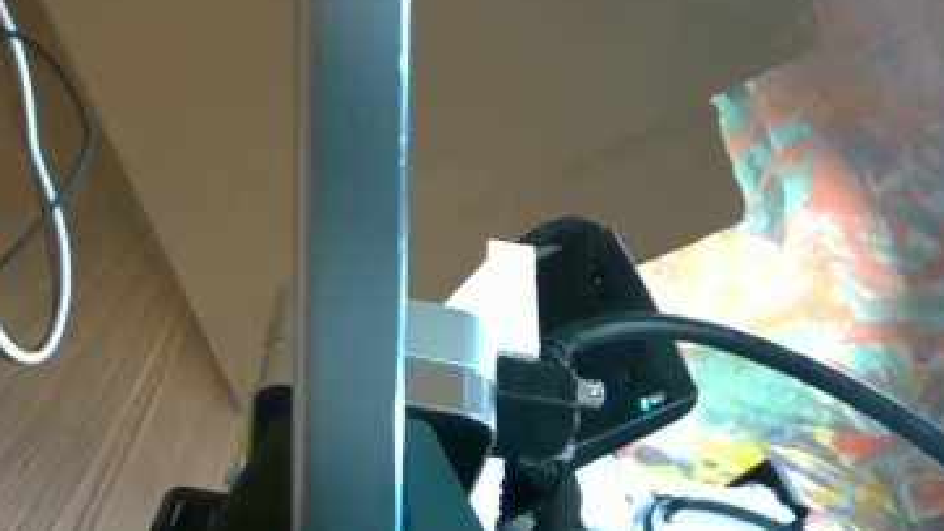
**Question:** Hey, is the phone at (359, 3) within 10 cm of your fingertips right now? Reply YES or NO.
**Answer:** YES

